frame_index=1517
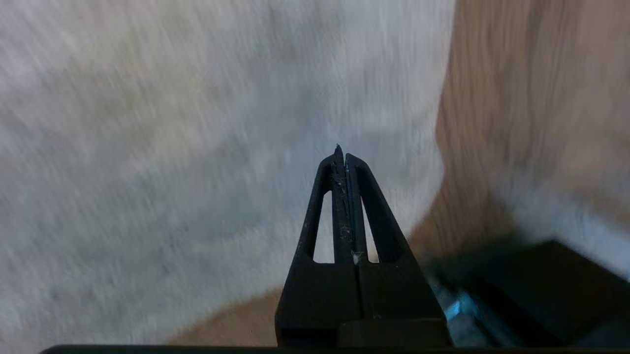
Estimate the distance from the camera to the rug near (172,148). I'd estimate 219 mm.
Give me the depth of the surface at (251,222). The depth is 277 mm.
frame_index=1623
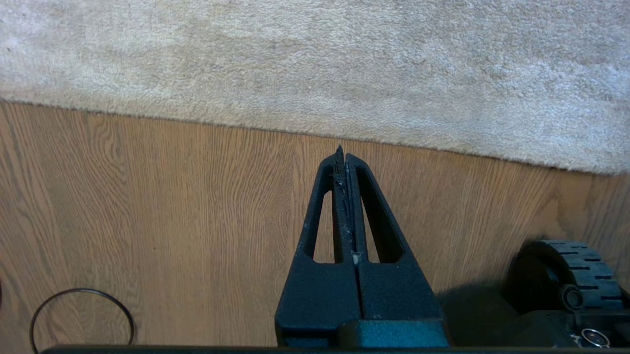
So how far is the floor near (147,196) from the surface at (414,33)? 459 mm or so.
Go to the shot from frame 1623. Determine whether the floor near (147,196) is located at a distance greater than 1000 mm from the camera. No
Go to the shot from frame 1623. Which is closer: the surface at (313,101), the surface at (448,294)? The surface at (313,101) is the nearer one.
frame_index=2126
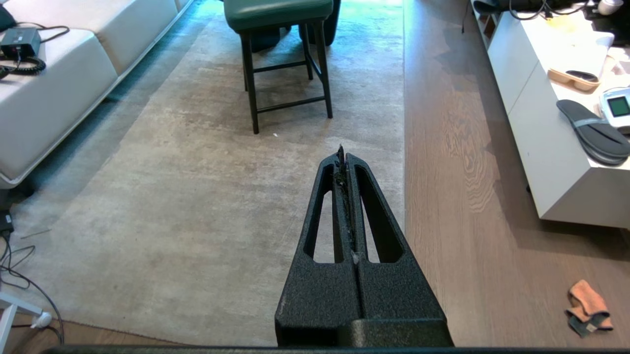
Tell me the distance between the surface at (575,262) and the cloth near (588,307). Somewhere around 200 mm.
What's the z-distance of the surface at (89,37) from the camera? 1534 mm.
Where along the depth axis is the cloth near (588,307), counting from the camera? The depth is 1033 mm.
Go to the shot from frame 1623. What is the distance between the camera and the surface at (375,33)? Looks like 393 mm.
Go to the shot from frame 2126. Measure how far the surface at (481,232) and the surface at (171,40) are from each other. About 2313 mm, straight-line.
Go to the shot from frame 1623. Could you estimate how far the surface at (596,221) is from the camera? I'd estimate 502 mm.
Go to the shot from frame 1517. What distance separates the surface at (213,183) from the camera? Roughly 244 mm.
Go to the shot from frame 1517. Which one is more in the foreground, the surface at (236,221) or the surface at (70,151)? The closer one is the surface at (70,151).
